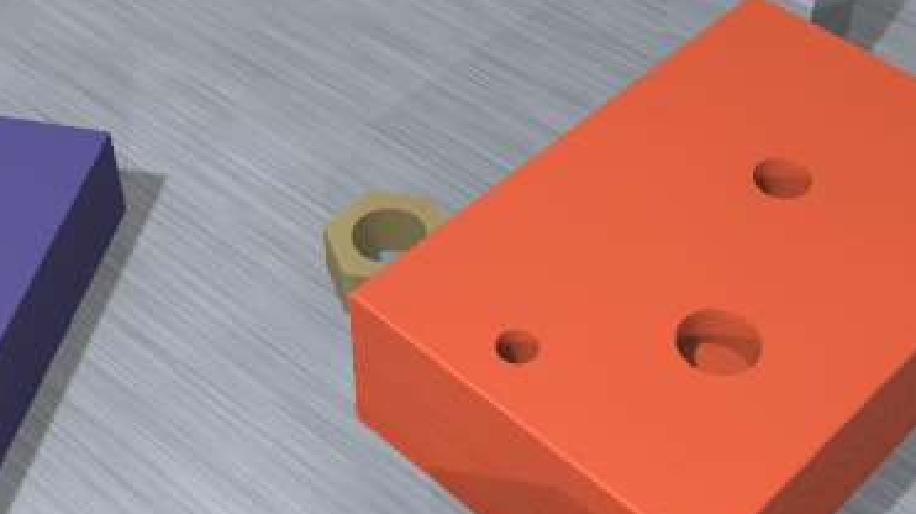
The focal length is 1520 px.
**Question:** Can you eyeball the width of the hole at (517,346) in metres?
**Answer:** 0.008 m

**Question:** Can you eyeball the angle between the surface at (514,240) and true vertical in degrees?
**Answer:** 90 deg

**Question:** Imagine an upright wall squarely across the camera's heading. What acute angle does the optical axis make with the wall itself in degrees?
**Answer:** 43 deg

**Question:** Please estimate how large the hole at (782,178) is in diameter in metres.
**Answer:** 0.012 m

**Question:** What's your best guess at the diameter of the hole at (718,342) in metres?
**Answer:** 0.016 m

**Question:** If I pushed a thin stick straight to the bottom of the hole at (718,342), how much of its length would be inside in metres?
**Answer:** 0.010 m

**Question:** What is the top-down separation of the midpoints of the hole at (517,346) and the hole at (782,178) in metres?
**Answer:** 0.070 m

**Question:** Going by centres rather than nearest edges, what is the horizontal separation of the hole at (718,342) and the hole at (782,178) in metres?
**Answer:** 0.046 m

